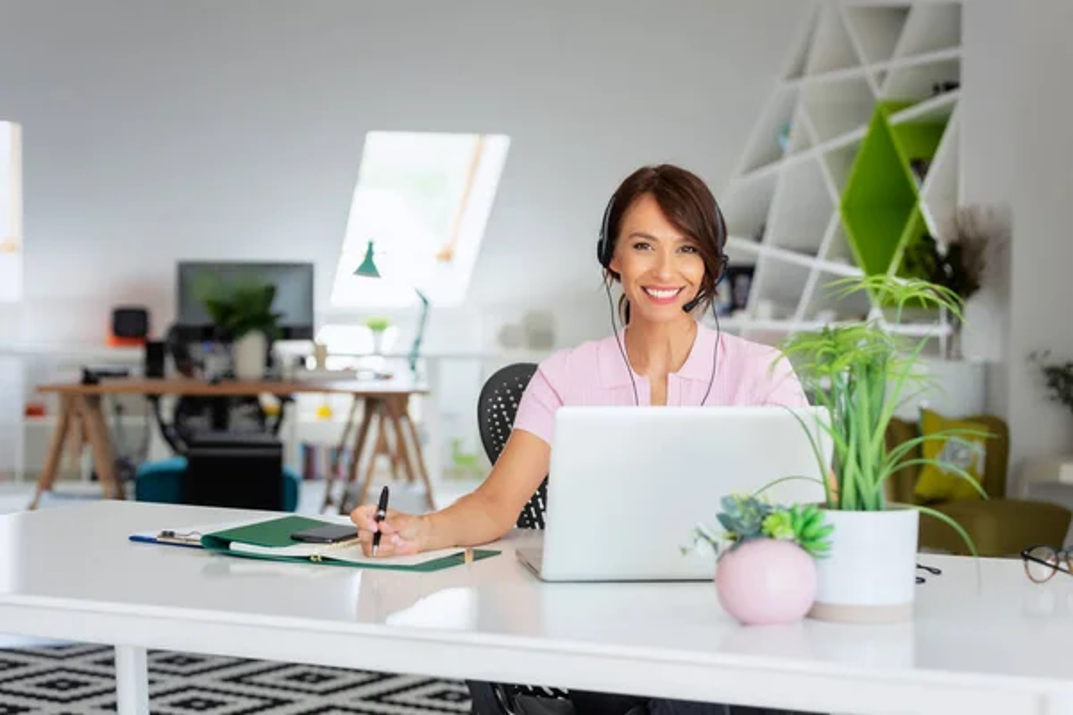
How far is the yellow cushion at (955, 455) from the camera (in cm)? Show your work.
Edge pixels: (927, 408), (927, 502)
Physical size ~ 37.2 cm
Apparent size = 502 - 408 = 94 px
Focal length ~ 1520 px
Distance = focal length * physical size / apparent size = 1520 * 37.2 / 94 = 601.5 cm
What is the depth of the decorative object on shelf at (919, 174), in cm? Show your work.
Edge pixels: (919, 157), (919, 187)
Physical size ~ 15.4 cm
Apparent size = 187 - 157 = 30 px
Distance = focal length * physical size / apparent size = 1520 * 15.4 / 30 = 780.3 cm
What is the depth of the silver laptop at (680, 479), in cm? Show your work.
Edge pixels: (547, 494), (825, 494)
Physical size ~ 33.6 cm
Apparent size = 825 - 547 = 278 px
Distance = focal length * physical size / apparent size = 1520 * 33.6 / 278 = 183.7 cm
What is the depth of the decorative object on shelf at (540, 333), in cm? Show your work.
Edge pixels: (539, 310), (539, 350)
Physical size ~ 25.8 cm
Apparent size = 350 - 310 = 40 px
Distance = focal length * physical size / apparent size = 1520 * 25.8 / 40 = 980.4 cm
